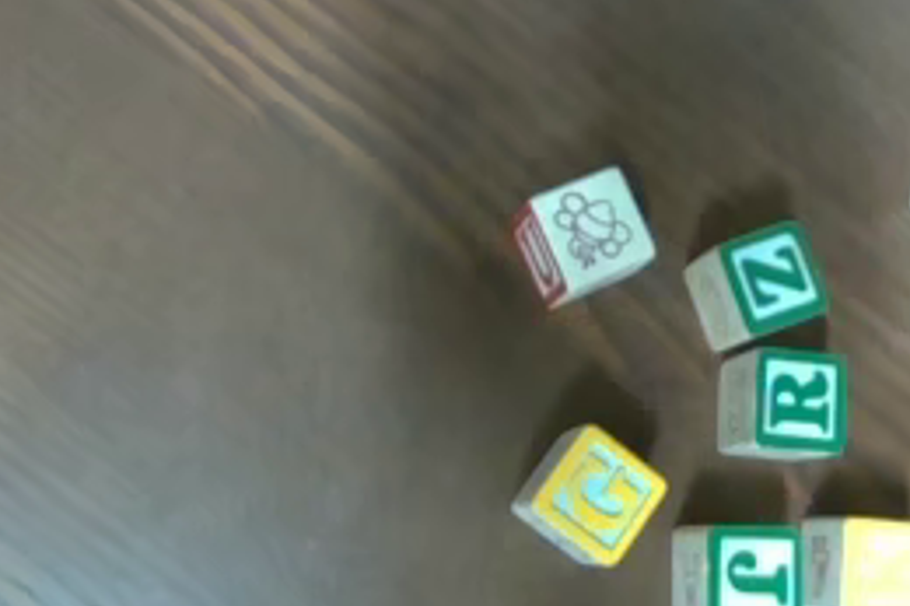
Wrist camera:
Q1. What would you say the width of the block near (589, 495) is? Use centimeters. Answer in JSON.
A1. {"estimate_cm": 3.4}

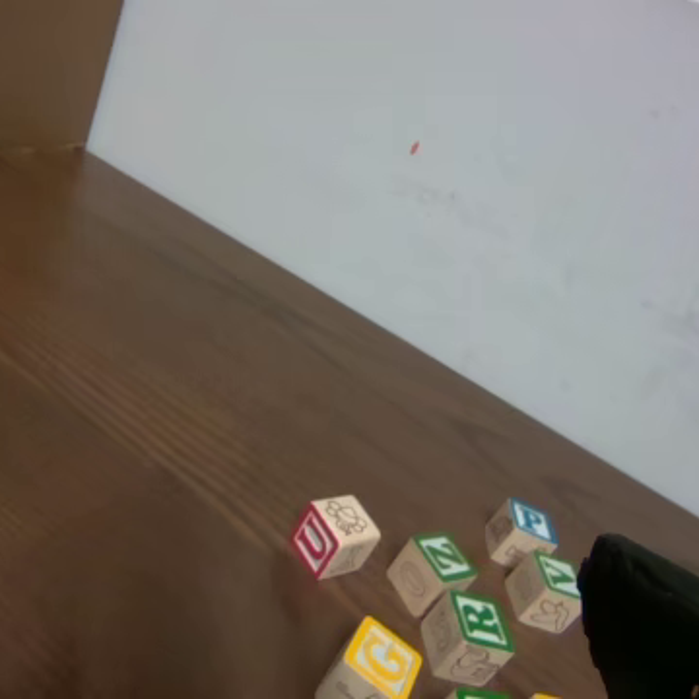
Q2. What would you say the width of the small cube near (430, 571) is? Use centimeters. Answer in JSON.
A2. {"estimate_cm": 2.8}

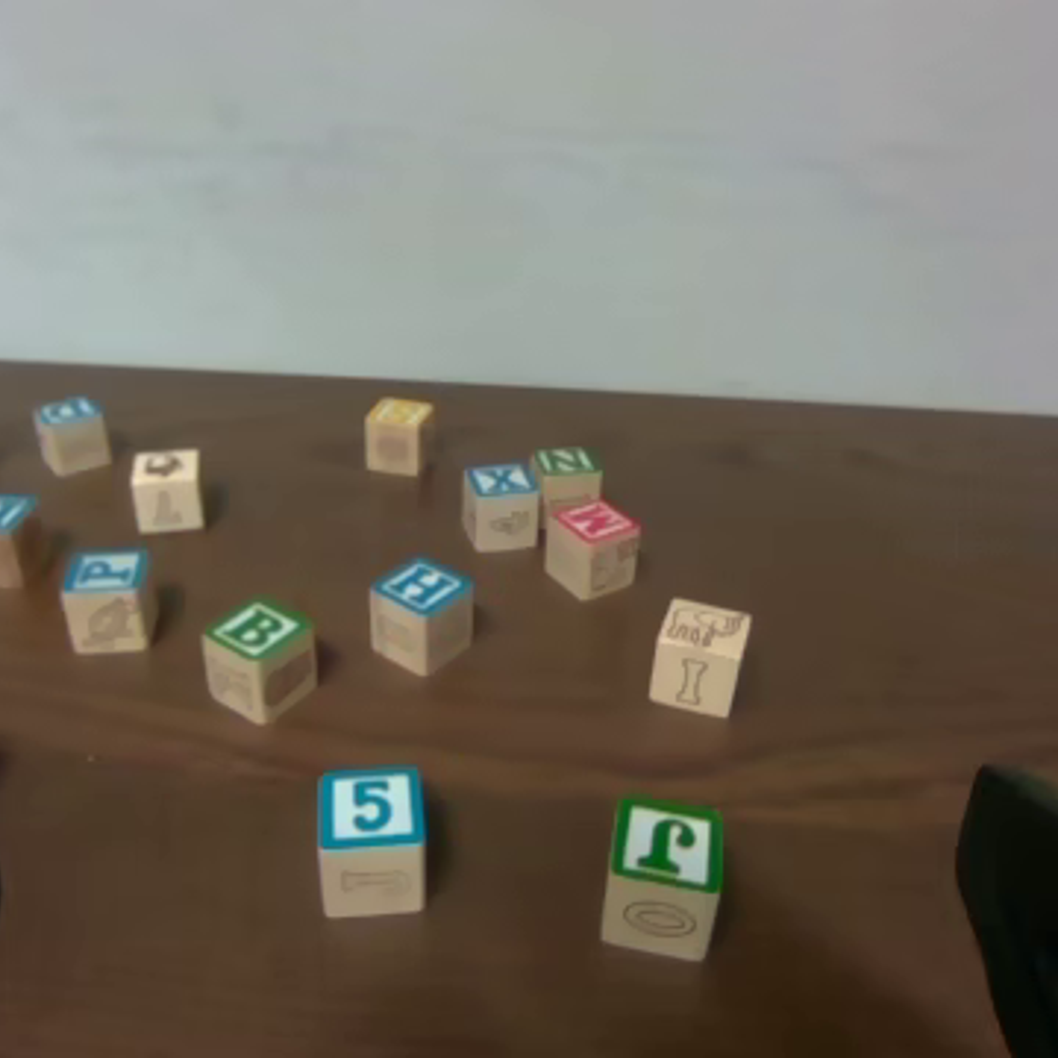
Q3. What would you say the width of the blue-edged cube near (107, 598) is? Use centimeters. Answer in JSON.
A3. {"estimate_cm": 3.4}

